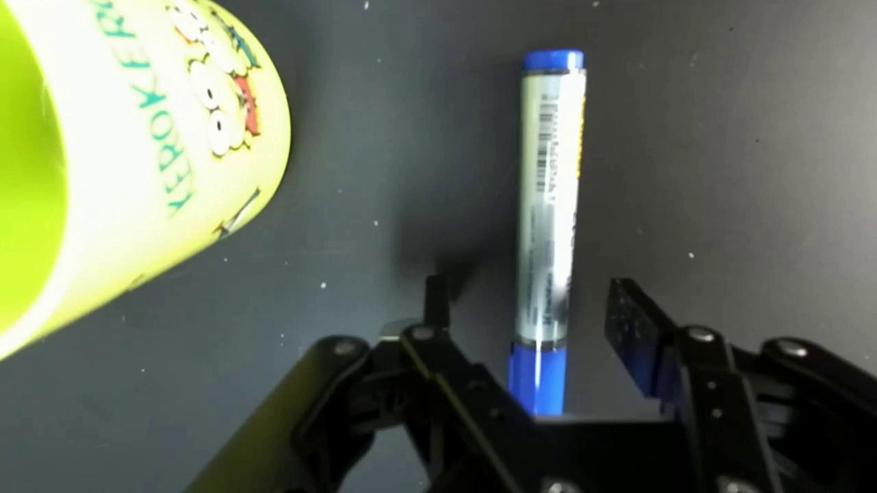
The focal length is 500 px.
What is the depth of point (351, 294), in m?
0.182
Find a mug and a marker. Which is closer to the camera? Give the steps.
Mug: pixel (144, 115), depth ≈ 9.1 cm
Marker: pixel (556, 77), depth ≈ 14.1 cm
Comparison: 9.1 < 14.1
Answer: mug
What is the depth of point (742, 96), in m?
0.158
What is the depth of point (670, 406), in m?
0.112
